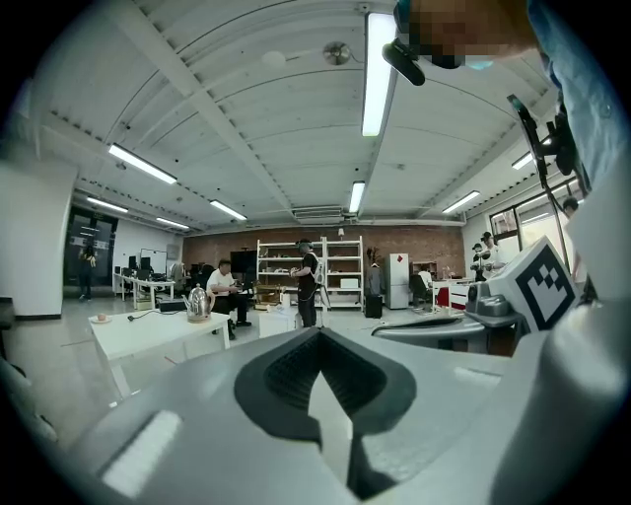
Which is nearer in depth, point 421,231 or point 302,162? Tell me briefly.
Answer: Point 302,162 is nearer the lens.
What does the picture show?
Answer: A fisheye view from a gripper shows a large workshop-like room with several people, white tables, a metal kettle, shelves and a brick wall at the back.
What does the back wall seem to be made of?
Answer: It seems to be made of brick.
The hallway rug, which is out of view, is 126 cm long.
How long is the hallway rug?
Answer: 126 cm
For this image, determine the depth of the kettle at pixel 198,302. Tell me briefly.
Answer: 2.5 ft.
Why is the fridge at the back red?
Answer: It isn't red; it's white.
